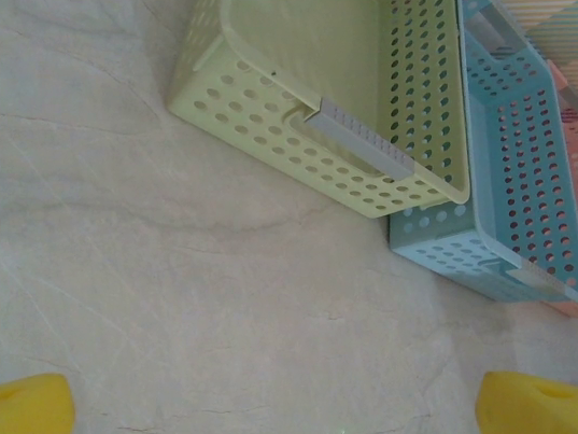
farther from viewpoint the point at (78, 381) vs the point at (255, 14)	point at (255, 14)
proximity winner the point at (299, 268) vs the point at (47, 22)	point at (47, 22)
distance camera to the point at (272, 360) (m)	0.256
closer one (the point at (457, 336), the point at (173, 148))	point at (173, 148)
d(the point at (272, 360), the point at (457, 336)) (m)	0.218
